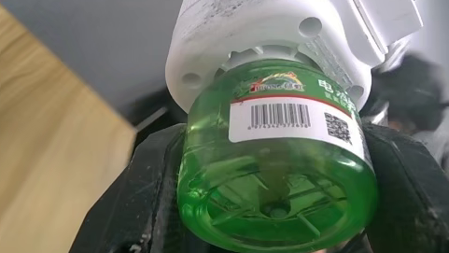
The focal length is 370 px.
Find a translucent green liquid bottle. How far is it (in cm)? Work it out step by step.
Pixel: (275, 180)
Endpoints: (183, 157), (368, 157)
Size in pixels = 368 - 183 = 185 px
True size ~ 3.6 cm
Depth = focal length * true size / size in pixels = 370 * 3.6 / 185 = 7.2 cm
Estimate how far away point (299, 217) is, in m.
0.08
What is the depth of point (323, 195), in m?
0.07
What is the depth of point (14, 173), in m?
0.34
